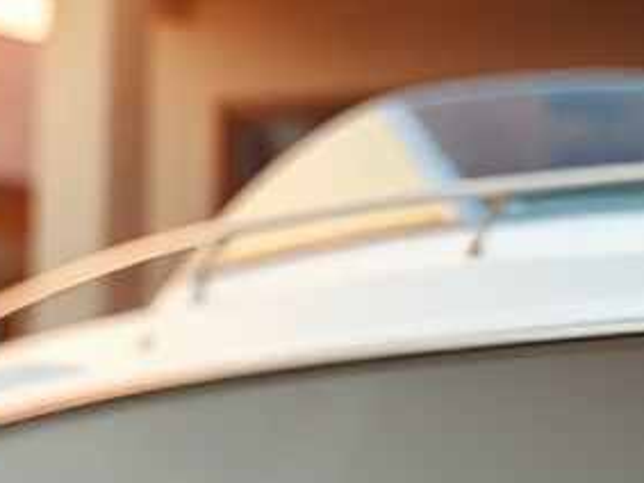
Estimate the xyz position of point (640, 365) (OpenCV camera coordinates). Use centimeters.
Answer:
(58, 23, 457)

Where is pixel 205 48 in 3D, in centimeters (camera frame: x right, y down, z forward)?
(-53, -87, 1159)

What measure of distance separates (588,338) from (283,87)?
6.95 metres

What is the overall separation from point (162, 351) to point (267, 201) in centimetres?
79

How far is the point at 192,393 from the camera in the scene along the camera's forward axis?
5395 millimetres

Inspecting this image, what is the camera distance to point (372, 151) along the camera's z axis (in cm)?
604

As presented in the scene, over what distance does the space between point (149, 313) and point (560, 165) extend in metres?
1.00

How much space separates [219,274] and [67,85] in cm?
470

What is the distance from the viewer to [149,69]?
1105cm

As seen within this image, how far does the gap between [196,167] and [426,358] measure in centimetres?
662

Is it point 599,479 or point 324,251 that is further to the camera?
point 324,251

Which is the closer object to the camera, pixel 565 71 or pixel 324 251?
pixel 324 251

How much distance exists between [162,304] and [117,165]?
4.61 m

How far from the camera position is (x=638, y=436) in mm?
4636

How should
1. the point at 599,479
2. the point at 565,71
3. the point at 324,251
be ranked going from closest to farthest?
1. the point at 599,479
2. the point at 324,251
3. the point at 565,71

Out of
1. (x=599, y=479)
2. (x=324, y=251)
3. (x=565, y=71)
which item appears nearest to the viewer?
(x=599, y=479)

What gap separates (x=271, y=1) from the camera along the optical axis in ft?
37.9

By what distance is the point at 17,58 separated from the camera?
20151 millimetres

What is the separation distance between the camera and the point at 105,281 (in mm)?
10093

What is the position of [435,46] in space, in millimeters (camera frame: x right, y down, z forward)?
(508, -870, 11318)

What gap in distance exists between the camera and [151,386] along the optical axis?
548cm

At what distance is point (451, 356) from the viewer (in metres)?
4.82
